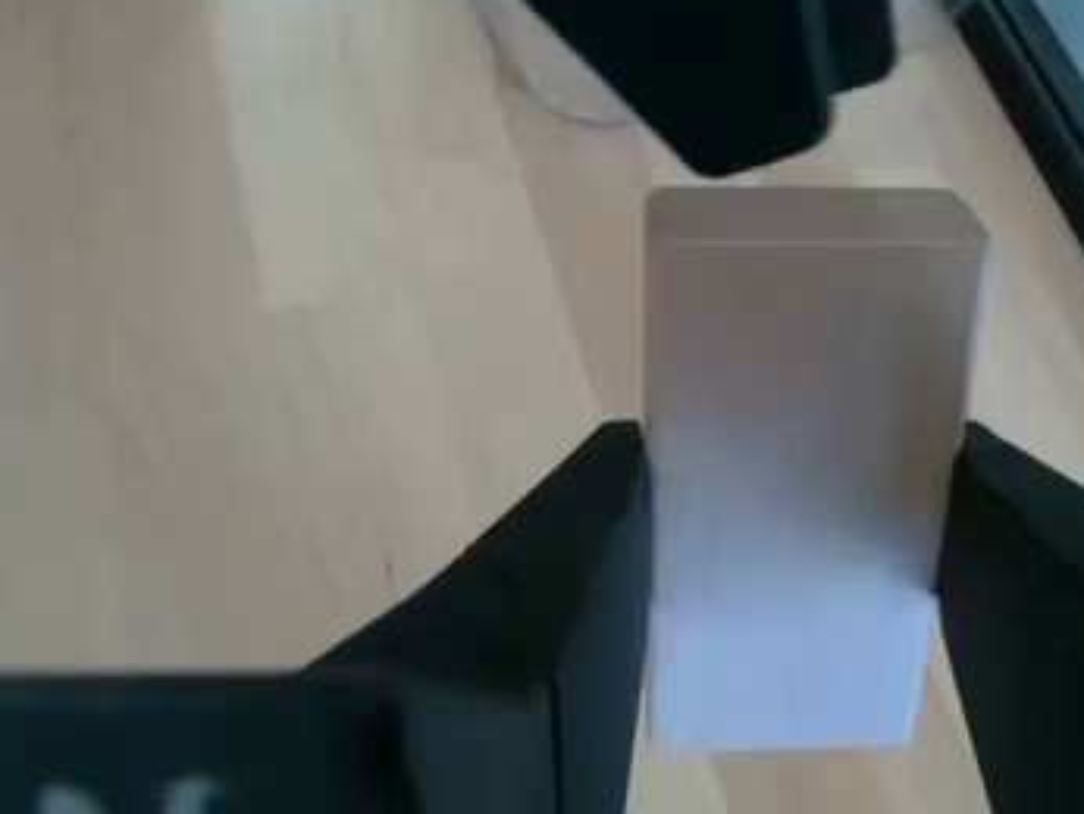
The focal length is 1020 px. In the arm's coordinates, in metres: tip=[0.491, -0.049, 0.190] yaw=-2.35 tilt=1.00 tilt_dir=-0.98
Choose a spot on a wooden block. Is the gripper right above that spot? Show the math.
Wooden block: at (806, 458)
Going straight down, the gripper lands at: (772, 497)
Gap right in the picture: about -0.001 m
Gap up in the picture: about -0.001 m
Picture right, in the arm's axes = (cos(yaw), sin(yaw)) = (cos(-2.35), sin(-2.35)) = (-0.703, -0.711)
Picture up, in the arm's axes = (-sin(yaw), cos(yaw)) = (0.711, -0.703)
Move = gap right * picture right + gap up * picture up = -0.001 * (-0.703, -0.711) + (-0.001) * (0.711, -0.703) = (0.000, 0.001) m
Goal = tip + move = (0.491, -0.049) + (0.000, 0.001) = (0.491, -0.048) m
Length of the move = sqrt(0.000^2 + 0.001^2) = 0.001 m
Lined up (within 0.02 m)? 0.001 < 0.02, so yes
